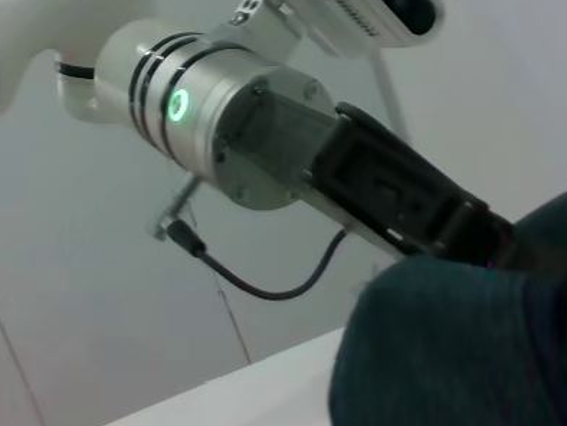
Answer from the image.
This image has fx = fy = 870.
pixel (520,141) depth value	1.03 m
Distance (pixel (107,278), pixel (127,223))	0.10 m
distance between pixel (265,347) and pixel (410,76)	0.55 m
